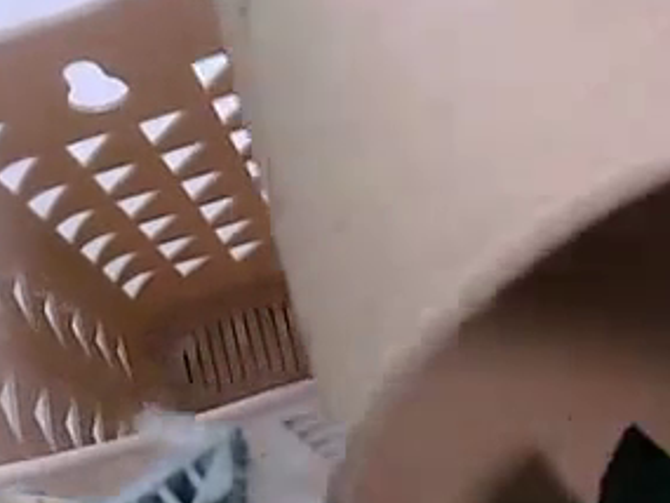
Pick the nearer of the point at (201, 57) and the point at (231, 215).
The point at (201, 57)
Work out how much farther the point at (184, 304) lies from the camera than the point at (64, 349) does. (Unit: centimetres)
5.8 cm
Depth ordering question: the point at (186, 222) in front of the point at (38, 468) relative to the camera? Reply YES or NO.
NO
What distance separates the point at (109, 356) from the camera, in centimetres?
27.7 cm
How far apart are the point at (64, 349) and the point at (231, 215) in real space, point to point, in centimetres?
5.3 cm
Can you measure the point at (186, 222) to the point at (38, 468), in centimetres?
10.8 cm
